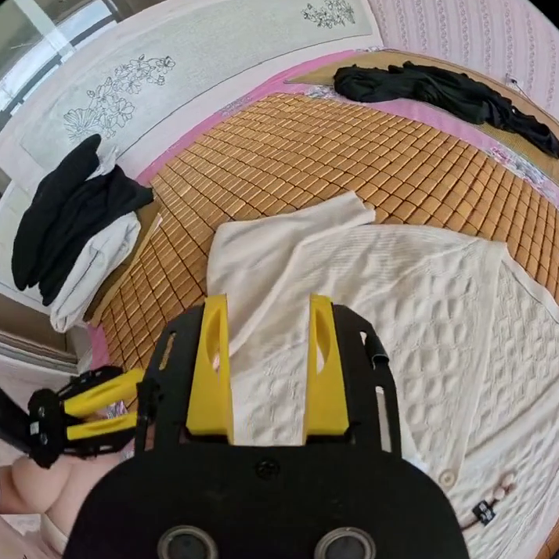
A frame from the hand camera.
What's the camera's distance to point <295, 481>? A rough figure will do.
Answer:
I'd say 0.04 meters.
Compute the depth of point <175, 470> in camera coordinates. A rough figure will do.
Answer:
Looks like 0.04 meters.
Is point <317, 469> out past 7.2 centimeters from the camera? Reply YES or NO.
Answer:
NO
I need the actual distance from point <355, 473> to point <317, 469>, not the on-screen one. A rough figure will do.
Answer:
Looks like 0.01 meters.
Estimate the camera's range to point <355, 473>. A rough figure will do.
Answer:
The depth is 0.04 meters.
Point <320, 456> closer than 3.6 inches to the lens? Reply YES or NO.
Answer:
YES
